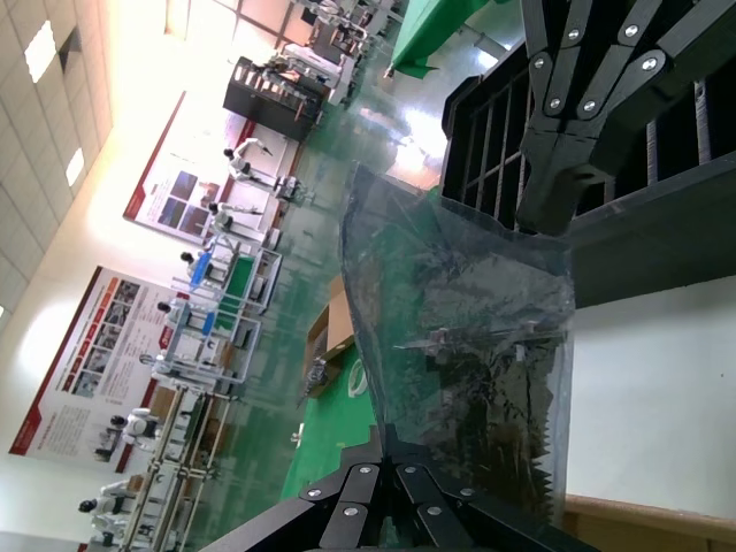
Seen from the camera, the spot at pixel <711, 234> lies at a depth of 1.2 ft.
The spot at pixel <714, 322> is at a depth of 1.3 ft.
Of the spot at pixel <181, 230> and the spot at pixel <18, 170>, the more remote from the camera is the spot at pixel <181, 230>.
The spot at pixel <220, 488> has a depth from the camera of 18.4 ft.
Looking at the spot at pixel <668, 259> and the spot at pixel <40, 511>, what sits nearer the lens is the spot at pixel <668, 259>.
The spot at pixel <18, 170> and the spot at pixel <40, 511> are 15.3 ft apart.
